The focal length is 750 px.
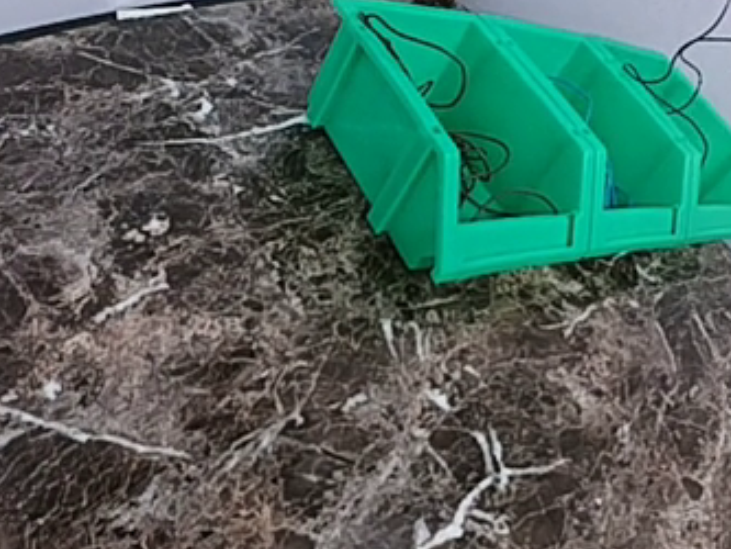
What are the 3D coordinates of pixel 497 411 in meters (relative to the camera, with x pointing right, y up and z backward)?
(0.067, -0.070, -0.376)

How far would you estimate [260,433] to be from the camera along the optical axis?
313 mm

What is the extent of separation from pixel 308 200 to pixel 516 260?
0.121 meters

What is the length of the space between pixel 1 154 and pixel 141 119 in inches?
3.45

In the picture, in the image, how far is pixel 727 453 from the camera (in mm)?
431

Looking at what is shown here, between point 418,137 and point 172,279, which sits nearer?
point 172,279

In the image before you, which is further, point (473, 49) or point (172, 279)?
point (473, 49)

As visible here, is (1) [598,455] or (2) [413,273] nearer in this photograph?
(1) [598,455]

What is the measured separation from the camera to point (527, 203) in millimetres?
466

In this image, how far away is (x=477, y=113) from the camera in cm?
49.1

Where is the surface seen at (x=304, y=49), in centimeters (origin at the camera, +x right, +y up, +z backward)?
(-4.5, 16.3, -53.1)

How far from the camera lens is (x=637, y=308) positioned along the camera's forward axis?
490mm

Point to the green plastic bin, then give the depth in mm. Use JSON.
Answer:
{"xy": [541, 249], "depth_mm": 422}

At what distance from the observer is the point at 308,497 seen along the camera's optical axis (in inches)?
11.91

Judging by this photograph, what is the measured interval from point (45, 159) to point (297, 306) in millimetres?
153

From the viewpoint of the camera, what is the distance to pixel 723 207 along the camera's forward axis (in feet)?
1.822

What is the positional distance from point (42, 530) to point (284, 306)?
0.161 m

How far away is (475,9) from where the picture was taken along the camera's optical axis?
792mm
